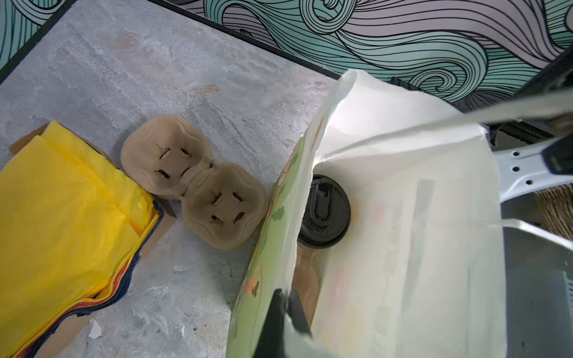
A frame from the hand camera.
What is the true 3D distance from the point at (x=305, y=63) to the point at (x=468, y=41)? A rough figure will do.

35 cm

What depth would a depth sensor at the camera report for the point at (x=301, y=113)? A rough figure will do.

44 cm

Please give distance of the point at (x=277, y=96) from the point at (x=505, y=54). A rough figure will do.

50 cm

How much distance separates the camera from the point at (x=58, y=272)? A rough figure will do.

25 cm

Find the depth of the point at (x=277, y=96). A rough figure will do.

44 cm

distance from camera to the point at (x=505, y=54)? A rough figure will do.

43 cm

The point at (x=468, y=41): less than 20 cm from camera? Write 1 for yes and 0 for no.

0

